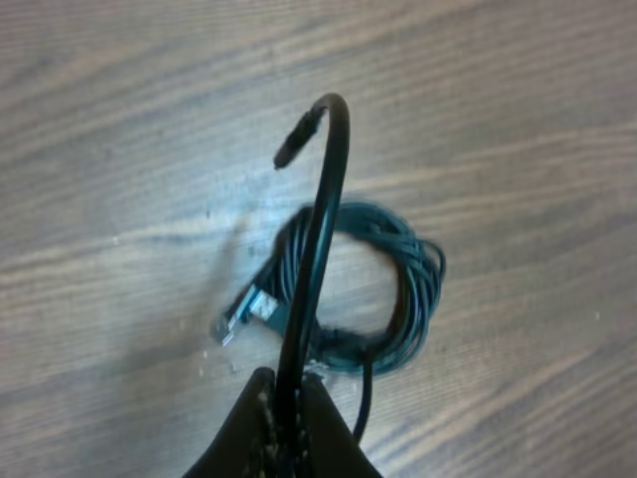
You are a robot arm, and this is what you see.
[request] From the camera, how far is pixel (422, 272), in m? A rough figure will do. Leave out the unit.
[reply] 0.29
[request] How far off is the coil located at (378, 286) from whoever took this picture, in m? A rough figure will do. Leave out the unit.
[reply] 0.29
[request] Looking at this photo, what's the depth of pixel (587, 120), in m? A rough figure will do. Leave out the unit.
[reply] 0.35
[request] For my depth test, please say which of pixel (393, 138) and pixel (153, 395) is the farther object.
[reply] pixel (393, 138)
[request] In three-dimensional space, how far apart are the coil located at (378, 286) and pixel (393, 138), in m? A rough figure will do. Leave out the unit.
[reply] 0.10
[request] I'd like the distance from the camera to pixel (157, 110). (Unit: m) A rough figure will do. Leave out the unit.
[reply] 0.27
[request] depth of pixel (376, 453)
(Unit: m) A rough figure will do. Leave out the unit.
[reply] 0.28
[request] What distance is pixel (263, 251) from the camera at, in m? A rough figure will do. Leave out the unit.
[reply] 0.28
